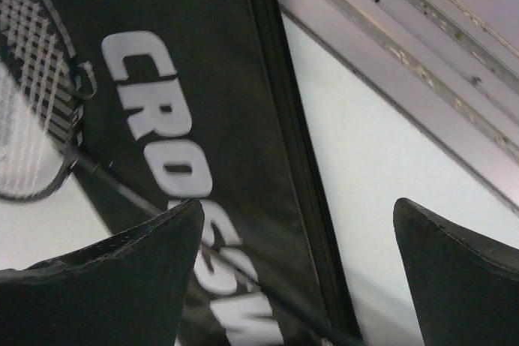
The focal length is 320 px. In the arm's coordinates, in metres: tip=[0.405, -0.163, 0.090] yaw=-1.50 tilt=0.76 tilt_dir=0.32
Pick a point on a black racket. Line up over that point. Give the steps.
Black racket: at (31, 72)
Spot straight below the gripper: (324, 174)
Offset right in the image ≈ -0.229 m
Offset up in the image ≈ 0.076 m
Image right, in the arm's axes = (cos(yaw), sin(yaw)) = (cos(-1.50), sin(-1.50)) = (0.071, -0.997)
Image up, in the arm's axes = (-sin(yaw), cos(yaw)) = (0.997, 0.071)
Move = offset right × image right + offset up × image up = -0.229 × (0.071, -0.997) + 0.076 × (0.997, 0.071) = (0.060, 0.234) m
Target = tip + move = (0.405, -0.163) + (0.060, 0.234) = (0.465, 0.071) m
Length of the move = √(0.060² + 0.234²) = 0.242 m
Lined up before the move (within 0.02 m)? 0.242 ≥ 0.02, so no
